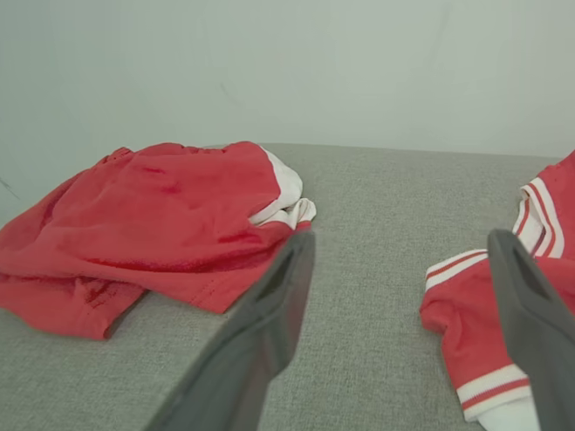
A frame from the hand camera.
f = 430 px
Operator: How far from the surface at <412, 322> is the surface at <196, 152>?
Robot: 29.0 centimetres
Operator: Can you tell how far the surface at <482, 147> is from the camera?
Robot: 61.1 centimetres
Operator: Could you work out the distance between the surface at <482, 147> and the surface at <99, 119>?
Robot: 62.8 centimetres
